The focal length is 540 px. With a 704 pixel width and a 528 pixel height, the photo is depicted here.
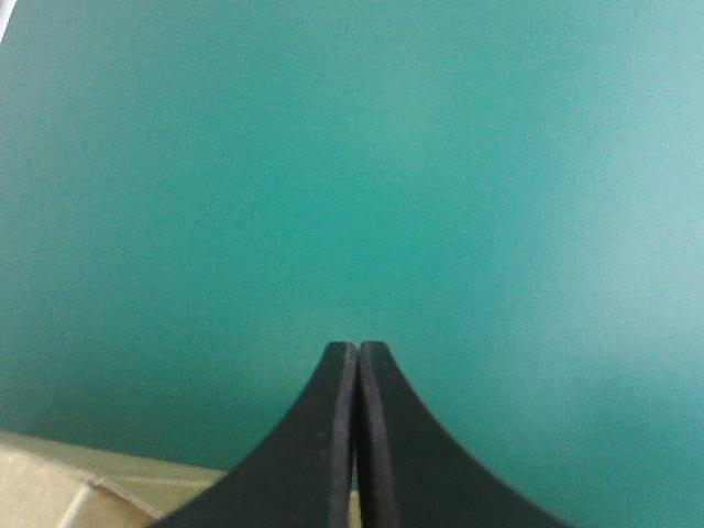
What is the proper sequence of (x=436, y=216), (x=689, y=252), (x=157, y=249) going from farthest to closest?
(x=157, y=249) → (x=436, y=216) → (x=689, y=252)

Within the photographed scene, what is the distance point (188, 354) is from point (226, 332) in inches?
1.49

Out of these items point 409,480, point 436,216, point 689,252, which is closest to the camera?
point 409,480

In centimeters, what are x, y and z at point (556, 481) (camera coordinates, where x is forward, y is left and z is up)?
(24.4, -9.1, -10.8)

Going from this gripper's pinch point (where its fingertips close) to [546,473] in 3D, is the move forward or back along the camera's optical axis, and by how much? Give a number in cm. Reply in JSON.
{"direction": "forward", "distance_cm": 12.5}

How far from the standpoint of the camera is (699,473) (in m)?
0.217

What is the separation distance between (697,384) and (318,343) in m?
0.192

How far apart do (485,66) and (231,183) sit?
19.6 cm

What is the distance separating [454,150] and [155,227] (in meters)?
0.254

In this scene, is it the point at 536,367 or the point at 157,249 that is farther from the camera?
the point at 157,249

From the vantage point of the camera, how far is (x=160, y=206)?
1.441 feet

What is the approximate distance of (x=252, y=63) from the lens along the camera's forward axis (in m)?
0.416

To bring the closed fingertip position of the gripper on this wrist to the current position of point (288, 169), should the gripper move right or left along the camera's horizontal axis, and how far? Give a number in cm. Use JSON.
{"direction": "left", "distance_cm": 4.4}

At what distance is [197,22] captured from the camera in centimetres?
46.4

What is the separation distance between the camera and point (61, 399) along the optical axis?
444mm

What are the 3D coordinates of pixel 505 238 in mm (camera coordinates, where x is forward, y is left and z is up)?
(279, -79, 0)

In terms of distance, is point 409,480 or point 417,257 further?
point 417,257

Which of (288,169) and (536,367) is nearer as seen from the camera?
(536,367)

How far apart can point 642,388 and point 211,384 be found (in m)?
0.259

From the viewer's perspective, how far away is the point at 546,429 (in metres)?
0.251

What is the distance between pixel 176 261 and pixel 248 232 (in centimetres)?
7.2

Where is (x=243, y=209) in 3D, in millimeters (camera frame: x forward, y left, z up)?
(387, 76, 21)

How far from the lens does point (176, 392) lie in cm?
38.4

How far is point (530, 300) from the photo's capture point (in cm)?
26.6

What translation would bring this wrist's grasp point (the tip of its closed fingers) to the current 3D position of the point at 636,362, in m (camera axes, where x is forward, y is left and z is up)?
(0.115, -0.122, -0.021)

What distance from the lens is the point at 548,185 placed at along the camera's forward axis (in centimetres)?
27.3

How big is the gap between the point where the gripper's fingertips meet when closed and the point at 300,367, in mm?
217
